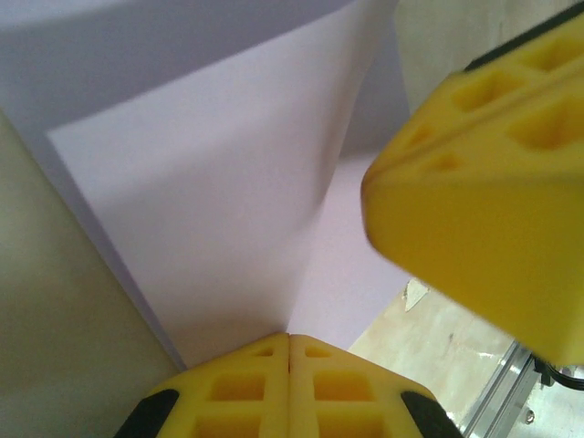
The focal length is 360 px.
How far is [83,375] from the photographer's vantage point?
0.065m

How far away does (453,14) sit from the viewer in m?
0.125

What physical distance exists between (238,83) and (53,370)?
0.064 metres

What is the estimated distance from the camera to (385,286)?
122mm

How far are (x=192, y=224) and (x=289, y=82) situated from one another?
0.040 meters

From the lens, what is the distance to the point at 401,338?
134 millimetres

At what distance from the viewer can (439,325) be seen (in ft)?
0.501

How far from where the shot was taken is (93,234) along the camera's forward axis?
0.062 meters

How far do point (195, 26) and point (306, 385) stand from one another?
7.1cm

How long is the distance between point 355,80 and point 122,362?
8.8cm

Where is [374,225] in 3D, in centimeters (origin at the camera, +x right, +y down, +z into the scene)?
(1.6, 0.1, 6.5)

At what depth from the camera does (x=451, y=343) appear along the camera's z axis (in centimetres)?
16.3

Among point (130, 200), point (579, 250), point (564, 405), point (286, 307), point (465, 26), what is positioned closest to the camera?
point (579, 250)

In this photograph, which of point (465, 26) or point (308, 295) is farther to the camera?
point (465, 26)

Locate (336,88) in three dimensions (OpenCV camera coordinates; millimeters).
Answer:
(13, -35, 93)

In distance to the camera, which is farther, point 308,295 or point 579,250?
point 308,295

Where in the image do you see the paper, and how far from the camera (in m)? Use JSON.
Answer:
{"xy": [210, 202], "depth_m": 0.076}

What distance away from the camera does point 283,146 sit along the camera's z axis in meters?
0.086
